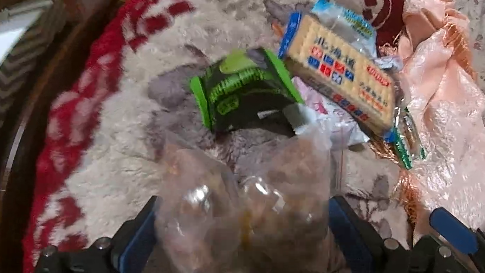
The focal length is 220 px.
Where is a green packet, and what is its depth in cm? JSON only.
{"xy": [240, 89], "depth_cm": 11.1}
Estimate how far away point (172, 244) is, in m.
0.08
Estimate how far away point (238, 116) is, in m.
0.12
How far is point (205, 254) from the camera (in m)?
0.08
